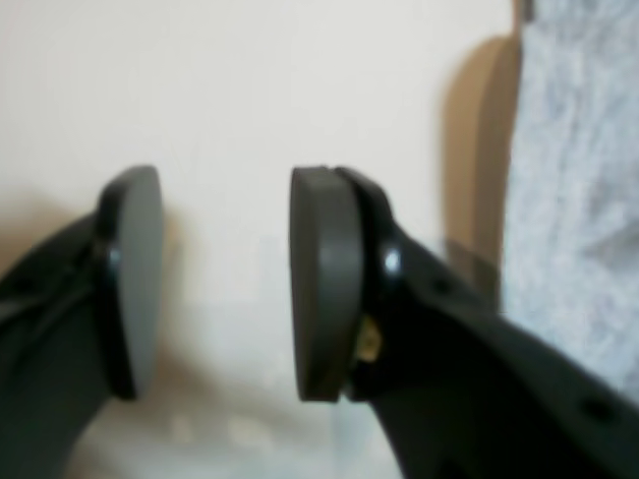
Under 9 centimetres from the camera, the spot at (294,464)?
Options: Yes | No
No
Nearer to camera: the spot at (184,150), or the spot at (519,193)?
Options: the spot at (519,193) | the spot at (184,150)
the spot at (519,193)
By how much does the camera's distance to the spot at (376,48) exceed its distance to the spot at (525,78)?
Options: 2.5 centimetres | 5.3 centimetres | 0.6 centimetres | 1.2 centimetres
2.5 centimetres
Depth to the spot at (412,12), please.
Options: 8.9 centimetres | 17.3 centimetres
17.3 centimetres
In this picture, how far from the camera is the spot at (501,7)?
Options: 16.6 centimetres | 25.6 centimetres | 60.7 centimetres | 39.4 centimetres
16.6 centimetres
